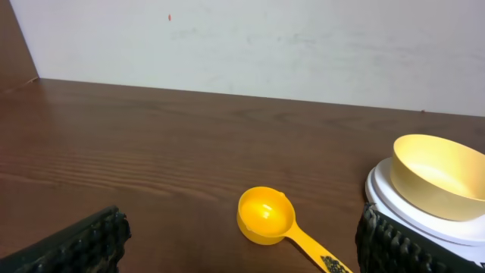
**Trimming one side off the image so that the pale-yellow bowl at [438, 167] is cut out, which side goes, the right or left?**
Right.

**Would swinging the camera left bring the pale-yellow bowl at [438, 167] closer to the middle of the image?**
No.

